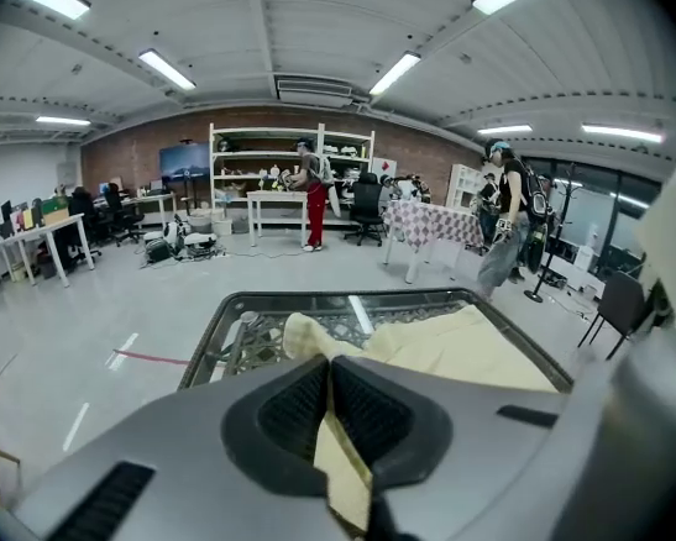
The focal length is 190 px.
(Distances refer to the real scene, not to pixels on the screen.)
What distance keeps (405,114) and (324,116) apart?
190.9 cm

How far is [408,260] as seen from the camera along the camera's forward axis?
257.1cm

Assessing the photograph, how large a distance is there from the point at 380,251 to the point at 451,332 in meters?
2.54

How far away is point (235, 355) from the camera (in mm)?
236

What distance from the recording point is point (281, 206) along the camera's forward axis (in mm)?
3599

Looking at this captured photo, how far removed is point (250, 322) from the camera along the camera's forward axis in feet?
0.98

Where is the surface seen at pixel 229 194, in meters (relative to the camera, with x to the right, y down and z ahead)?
(-1.994, -1.414, 2.969)

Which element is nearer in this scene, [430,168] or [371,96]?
[371,96]

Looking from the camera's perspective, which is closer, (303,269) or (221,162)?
(303,269)

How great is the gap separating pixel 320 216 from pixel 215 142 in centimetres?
252.3

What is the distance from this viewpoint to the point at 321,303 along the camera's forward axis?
1.241 feet

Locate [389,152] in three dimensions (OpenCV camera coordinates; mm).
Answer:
(1209, -2656, 3755)

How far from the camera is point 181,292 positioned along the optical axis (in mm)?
1311

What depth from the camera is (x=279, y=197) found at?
2401 millimetres

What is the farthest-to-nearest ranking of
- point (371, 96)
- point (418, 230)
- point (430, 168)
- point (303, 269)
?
1. point (430, 168)
2. point (371, 96)
3. point (303, 269)
4. point (418, 230)

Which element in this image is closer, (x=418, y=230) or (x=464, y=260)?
(x=418, y=230)

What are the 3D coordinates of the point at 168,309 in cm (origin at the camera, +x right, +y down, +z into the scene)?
(-129.1, 31.0, 109.8)

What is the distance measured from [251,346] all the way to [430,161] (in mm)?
5337

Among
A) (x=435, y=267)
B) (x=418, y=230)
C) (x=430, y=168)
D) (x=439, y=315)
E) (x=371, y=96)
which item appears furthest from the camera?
(x=430, y=168)

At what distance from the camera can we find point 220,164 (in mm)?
2917

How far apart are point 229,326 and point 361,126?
4507 mm

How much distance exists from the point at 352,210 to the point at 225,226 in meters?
2.18

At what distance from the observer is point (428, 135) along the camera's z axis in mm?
3774
